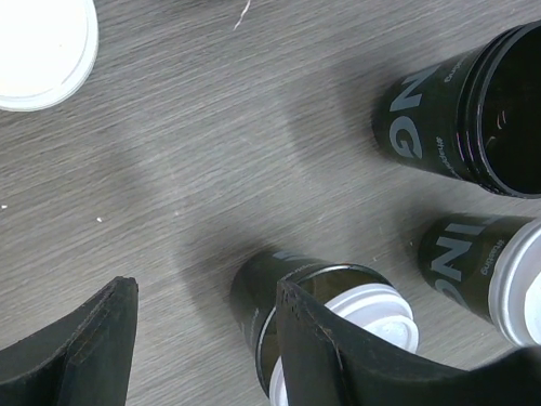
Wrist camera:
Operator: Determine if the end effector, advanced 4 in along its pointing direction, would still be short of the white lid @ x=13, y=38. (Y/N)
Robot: Y
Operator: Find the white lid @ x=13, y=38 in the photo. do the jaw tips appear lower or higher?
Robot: lower
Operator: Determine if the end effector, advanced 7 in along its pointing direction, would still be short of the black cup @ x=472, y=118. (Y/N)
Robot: N
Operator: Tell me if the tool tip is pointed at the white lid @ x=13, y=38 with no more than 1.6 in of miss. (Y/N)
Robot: N
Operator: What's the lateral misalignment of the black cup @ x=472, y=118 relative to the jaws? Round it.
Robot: right 5 in
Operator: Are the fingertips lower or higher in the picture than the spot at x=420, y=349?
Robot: higher
